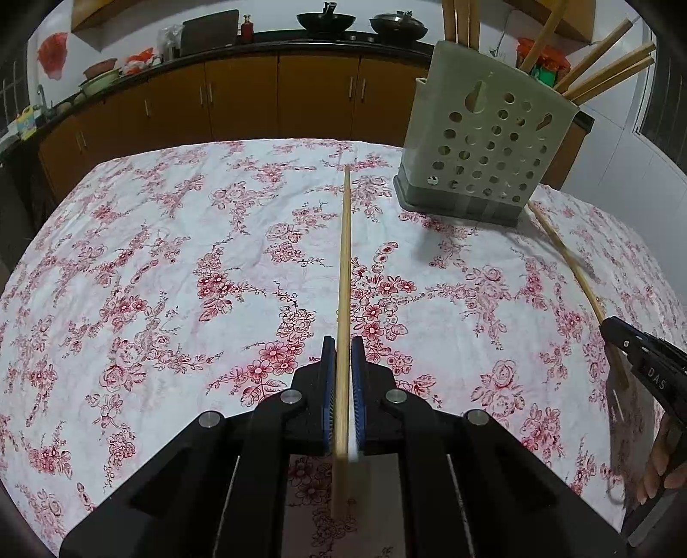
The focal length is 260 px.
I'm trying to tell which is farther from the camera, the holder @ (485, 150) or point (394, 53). Point (394, 53).
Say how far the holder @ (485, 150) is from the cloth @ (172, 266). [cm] 24.5 cm.
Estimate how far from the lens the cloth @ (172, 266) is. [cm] 15.4 cm.
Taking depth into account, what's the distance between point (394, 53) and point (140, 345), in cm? 136.2 cm.
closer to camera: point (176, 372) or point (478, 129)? Point (176, 372).
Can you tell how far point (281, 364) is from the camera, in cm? 12.3 cm.
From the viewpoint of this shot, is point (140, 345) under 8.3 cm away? No.
